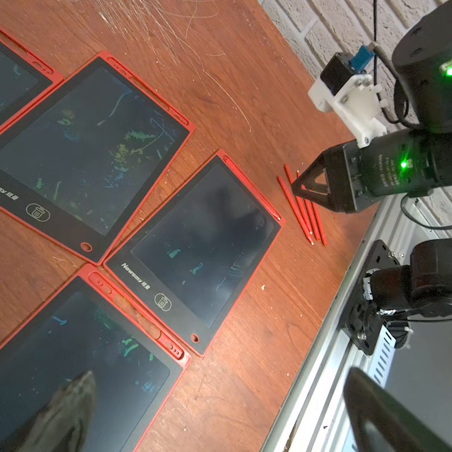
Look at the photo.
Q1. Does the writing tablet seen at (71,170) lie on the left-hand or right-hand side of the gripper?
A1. left

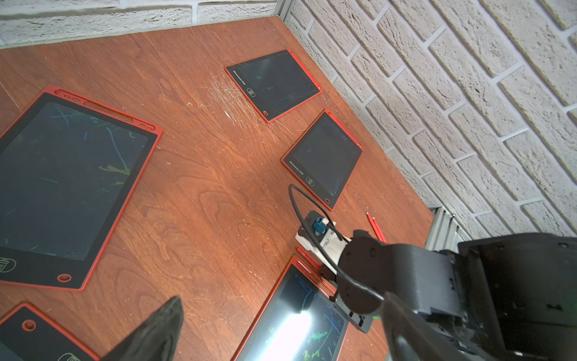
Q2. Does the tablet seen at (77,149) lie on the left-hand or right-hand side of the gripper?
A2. left

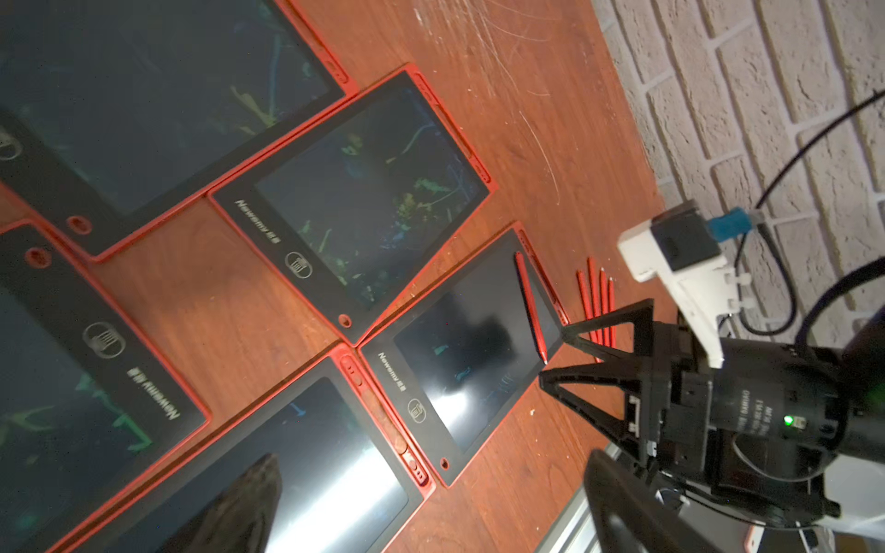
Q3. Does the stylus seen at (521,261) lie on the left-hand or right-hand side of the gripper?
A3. right

